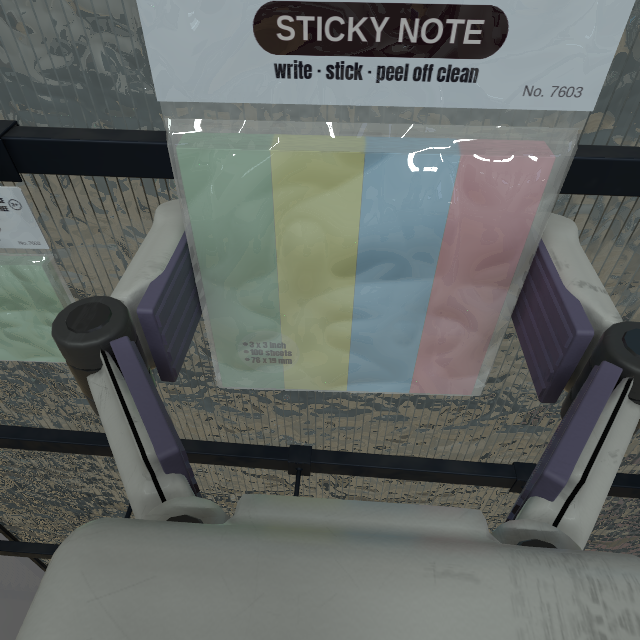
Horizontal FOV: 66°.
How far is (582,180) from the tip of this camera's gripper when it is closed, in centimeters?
17.4

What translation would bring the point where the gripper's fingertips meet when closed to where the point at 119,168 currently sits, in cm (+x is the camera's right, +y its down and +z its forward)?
(-11.8, -6.3, 12.7)

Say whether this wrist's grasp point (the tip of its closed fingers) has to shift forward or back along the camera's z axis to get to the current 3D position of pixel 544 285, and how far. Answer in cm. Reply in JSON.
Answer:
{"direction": "back", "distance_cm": 2.3}

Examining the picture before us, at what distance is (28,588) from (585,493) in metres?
1.33

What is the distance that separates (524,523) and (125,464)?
6.4 cm

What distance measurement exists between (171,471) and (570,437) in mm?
65

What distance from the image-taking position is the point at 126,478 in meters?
0.08

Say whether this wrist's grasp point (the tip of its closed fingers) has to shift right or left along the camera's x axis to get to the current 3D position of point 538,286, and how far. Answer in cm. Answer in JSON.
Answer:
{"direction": "right", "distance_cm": 4.1}

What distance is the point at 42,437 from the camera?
477mm

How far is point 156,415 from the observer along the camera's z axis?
0.272 feet

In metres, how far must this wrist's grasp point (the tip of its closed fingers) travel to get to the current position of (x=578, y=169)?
0.17

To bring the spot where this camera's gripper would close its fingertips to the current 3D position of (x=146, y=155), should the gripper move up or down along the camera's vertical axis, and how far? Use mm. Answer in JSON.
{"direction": "up", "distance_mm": 67}

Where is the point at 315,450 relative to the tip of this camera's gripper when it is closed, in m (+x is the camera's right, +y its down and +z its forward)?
(-0.015, 0.144, 0.340)

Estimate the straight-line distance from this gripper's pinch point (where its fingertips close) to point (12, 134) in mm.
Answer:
224

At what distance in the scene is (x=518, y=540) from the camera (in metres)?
0.07

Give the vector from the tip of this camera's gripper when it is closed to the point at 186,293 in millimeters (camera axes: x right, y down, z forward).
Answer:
(-43, 12, -16)

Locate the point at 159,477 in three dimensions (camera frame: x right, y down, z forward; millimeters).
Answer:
(-26, 26, 80)

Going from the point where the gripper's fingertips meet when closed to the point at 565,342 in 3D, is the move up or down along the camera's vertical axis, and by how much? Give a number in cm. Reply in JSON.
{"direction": "down", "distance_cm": 2.3}

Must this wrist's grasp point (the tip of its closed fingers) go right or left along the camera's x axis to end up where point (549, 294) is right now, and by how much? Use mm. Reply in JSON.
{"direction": "right", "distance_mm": 40}

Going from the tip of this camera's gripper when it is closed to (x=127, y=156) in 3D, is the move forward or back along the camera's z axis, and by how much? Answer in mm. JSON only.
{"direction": "forward", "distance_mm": 122}
